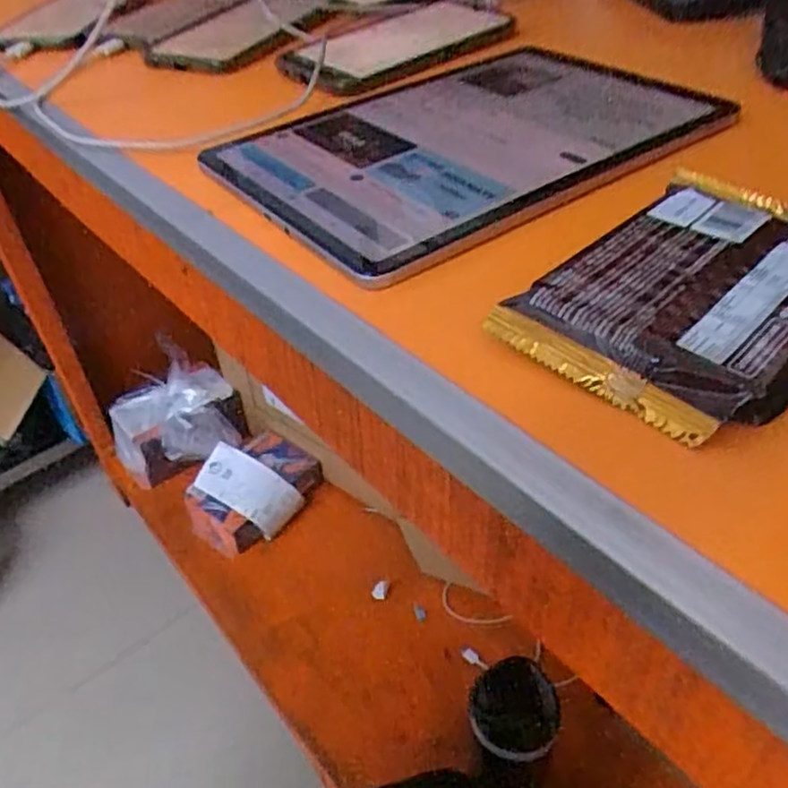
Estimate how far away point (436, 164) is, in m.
0.362
